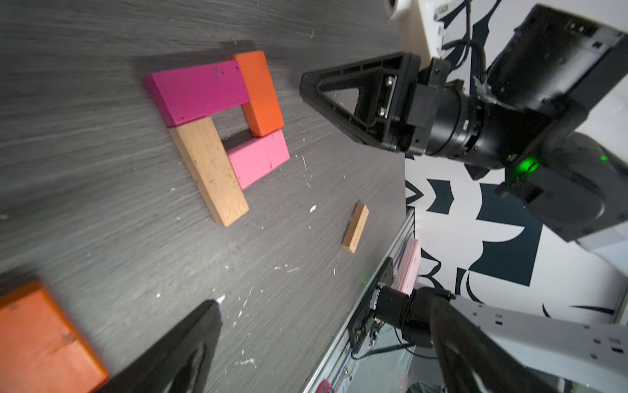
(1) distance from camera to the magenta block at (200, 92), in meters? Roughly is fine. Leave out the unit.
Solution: 0.15
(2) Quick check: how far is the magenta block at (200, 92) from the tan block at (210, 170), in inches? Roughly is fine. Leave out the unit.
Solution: 2
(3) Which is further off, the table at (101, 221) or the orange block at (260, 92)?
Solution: orange block
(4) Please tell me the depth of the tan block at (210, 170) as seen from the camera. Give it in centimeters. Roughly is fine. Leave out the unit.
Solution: 16
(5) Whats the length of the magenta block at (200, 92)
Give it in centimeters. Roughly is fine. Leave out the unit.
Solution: 6
